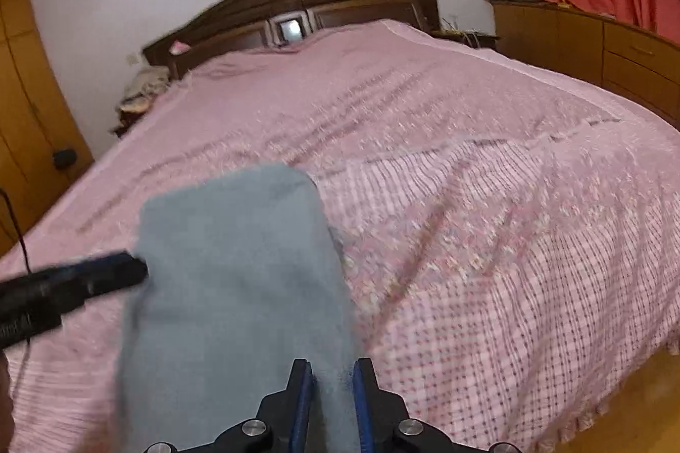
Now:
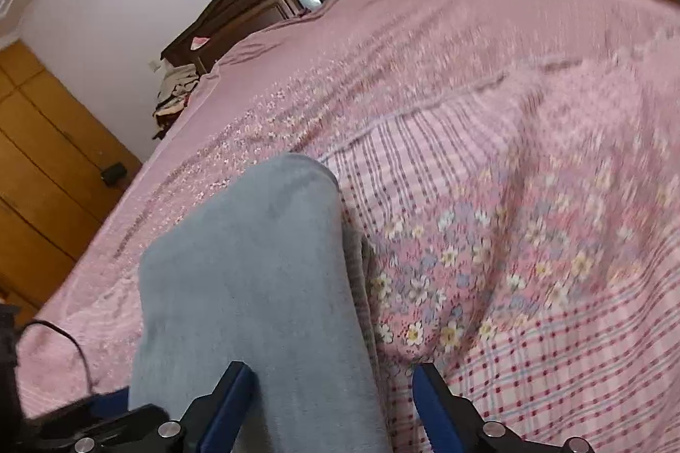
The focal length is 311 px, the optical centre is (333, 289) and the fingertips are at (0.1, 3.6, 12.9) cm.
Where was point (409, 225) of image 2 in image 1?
[367, 228]
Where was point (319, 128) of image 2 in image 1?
[302, 158]
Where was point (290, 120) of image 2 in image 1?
[276, 147]
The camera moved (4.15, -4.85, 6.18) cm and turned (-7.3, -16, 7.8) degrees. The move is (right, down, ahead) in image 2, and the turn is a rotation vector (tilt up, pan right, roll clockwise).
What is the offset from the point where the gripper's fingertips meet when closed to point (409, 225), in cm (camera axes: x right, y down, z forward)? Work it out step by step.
Same point in image 1: (367, 228)
Lens distortion: small
With the camera's turn undone = (367, 228) rotated by (7.3, 16, -7.8) degrees = (450, 169)
Parallax in y = 169 - 225 = -56 px
Pixels from centre = 169 - 289 = -120 px
Depth = (focal length * move down - pixels from centre * move ahead) / parallax = (311 * (-4.85) - (-120) * 6.18) / (-56) = (-1508.35 - (-741.6)) / (-56) = -766.75 / (-56) = 13.7 cm
Right of the camera: about 3.5 cm
Down from the camera: about -2.9 cm
From the fingertips = (right, down, depth) - fingertips = (3.5, -2.9, 13.7) - (0.1, 3.6, 12.9) = (3.4, -6.5, 0.8) cm
If I closed now, would that point be between the fingertips? no
